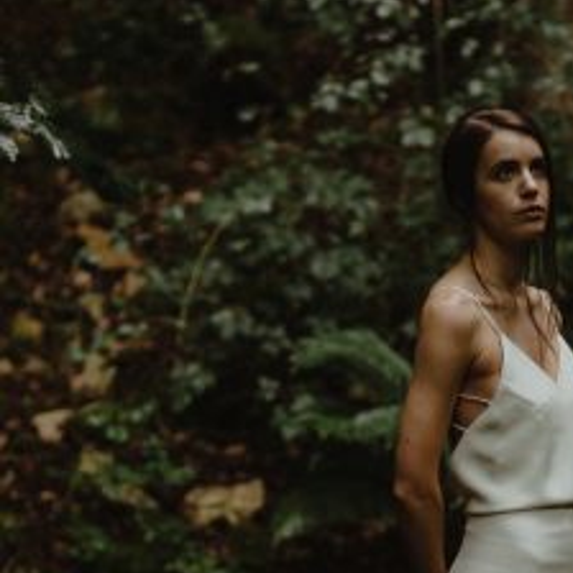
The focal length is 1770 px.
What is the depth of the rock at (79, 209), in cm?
970.7
